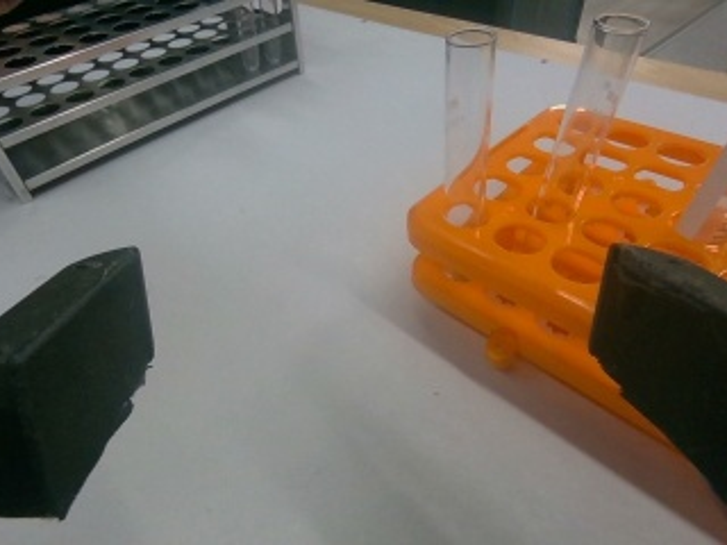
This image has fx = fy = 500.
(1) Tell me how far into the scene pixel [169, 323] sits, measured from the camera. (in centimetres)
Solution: Approx. 22.4 centimetres
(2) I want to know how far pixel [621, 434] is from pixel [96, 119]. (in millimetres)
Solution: Approx. 348 millimetres
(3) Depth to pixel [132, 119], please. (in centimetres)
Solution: Approx. 33.6 centimetres
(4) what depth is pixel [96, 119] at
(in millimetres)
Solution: Approx. 324 millimetres
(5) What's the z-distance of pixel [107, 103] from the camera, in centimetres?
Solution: Approx. 31.2 centimetres
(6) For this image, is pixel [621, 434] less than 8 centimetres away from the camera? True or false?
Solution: False
